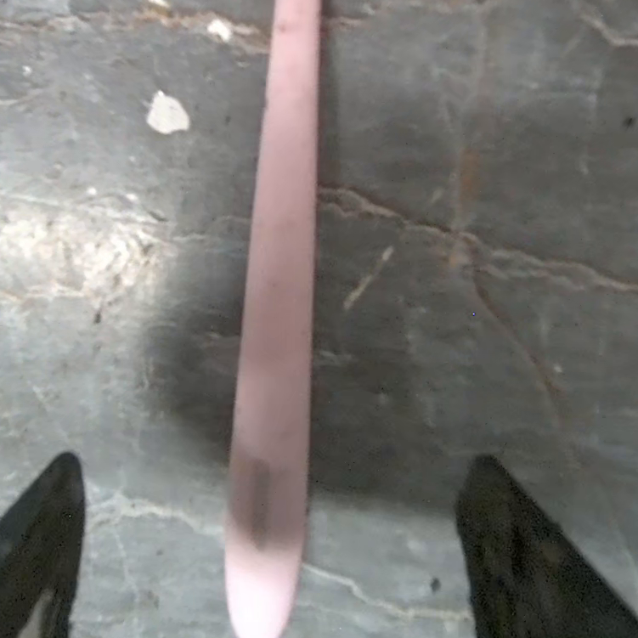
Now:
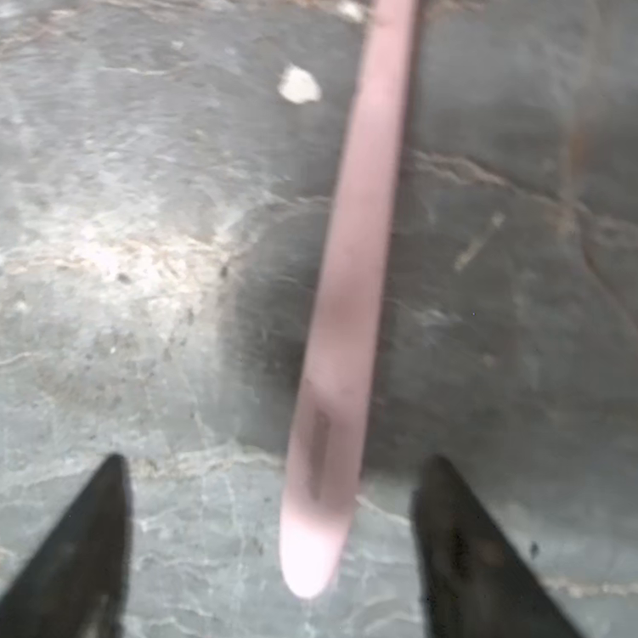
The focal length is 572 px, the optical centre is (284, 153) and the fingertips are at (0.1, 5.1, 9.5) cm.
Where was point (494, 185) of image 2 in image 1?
[380, 217]
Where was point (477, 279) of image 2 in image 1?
[367, 317]
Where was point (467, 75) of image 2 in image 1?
[348, 99]
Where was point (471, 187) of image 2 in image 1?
[357, 220]
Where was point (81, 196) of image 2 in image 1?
out of view
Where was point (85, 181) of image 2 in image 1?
out of view
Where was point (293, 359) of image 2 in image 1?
[182, 407]
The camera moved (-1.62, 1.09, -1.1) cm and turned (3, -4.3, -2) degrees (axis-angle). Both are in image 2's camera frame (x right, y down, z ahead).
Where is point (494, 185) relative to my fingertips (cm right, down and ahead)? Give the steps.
Same point in image 1: (380, 217)
Lens distortion: small
With the camera's turn undone = (380, 217) rotated by (-3, 4.3, 2) degrees = (423, 253)
Disparity in x = 423 - 494 = -71 px
Pixels from centre = 423 - 284 = 139 px
Depth = (focal length · move right - pixels from centre · move ahead) / disparity = (572 · (-1.62) - 139 · (-1.1)) / (-71) = (-926.64 - (-152.9)) / (-71) = -773.74 / (-71) = 10.9 cm
Right of the camera = (x - centre x) · depth / focal length = (494 - 284) · 10.9 / 572 = 4.0 cm
Down from the camera = (y - centre y) · depth / focal length = (185 - 153) · 10.9 / 572 = 0.6 cm
Offset = (right, down, depth) - fingertips = (4.0, 0.6, 10.9) - (0.1, 5.1, 9.5) = (3.9, -4.5, 1.4) cm
Between the fingers? no
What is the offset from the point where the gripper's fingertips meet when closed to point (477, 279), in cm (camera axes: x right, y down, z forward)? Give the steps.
Same point in image 1: (367, 317)
Lens distortion: small
With the camera's turn undone = (367, 317) rotated by (-3, 4.3, 2) degrees = (407, 356)
Disparity in y = 356 - 279 = 77 px
Pixels from centre = 356 - 153 = 203 px
Depth = (focal length · move down - pixels from centre · move ahead) / disparity = (572 · 1.09 - 203 · (-1.1)) / 77 = (623.48 - (-223.3)) / 77 = 846.78 / 77 = 11.0 cm
Right of the camera = (x - centre x) · depth / focal length = (477 - 284) · 11.0 / 572 = 3.7 cm
Down from the camera = (y - centre y) · depth / focal length = (279 - 153) · 11.0 / 572 = 2.4 cm
Offset = (right, down, depth) - fingertips = (3.7, 2.4, 11.0) - (0.1, 5.1, 9.5) = (3.6, -2.7, 1.5) cm
Between the fingers? no
